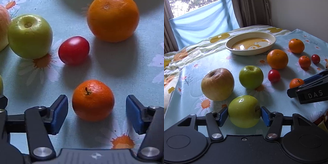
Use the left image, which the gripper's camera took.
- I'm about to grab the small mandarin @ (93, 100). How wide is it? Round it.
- about 4 cm
